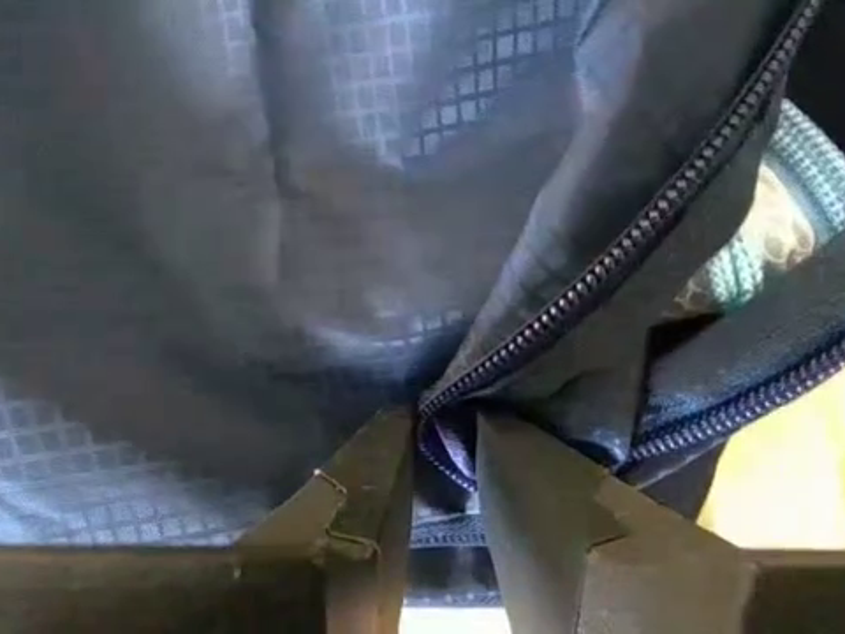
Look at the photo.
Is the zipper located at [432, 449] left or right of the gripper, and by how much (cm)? left 0.3
